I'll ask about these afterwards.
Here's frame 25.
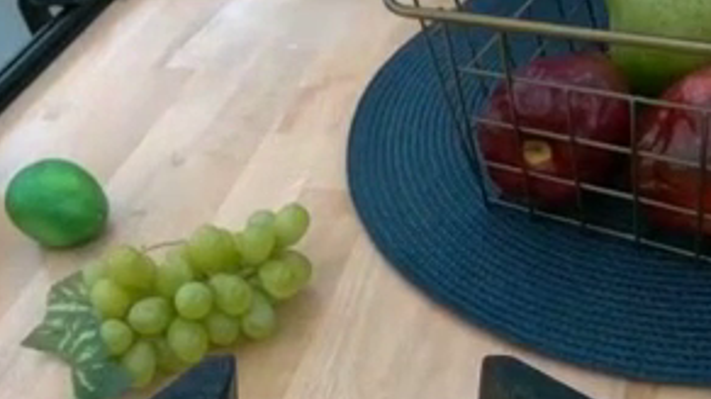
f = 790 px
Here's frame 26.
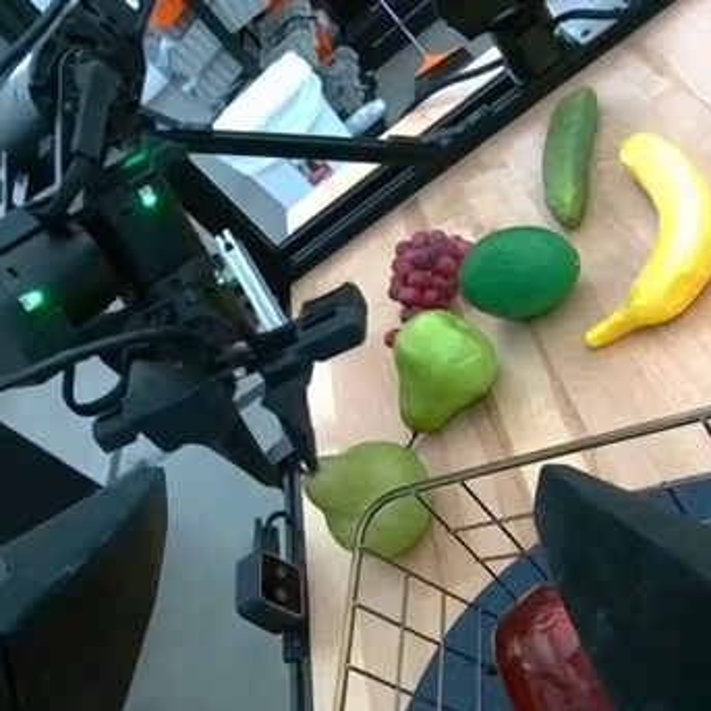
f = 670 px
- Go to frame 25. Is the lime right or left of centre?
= left
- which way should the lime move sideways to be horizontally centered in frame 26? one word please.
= left
